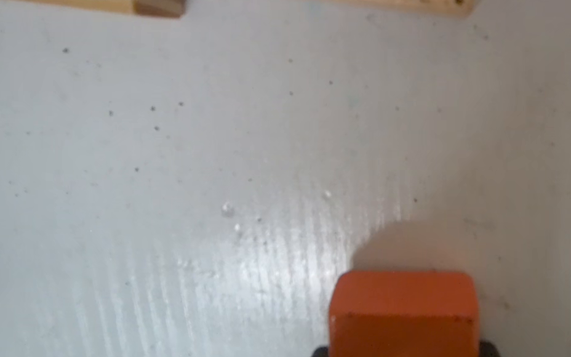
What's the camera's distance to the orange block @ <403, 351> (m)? Maybe 0.082 metres.
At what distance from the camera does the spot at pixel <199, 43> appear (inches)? That's 3.8 inches.
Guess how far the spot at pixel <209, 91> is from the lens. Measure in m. It's roughly 0.099 metres from the lens.
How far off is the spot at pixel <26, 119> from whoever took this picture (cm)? The spot at pixel <26, 119> sits about 11.8 centimetres away.
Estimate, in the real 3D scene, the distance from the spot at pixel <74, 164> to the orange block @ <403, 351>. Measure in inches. Close to 3.5 inches.
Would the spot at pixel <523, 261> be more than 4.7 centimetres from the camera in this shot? yes
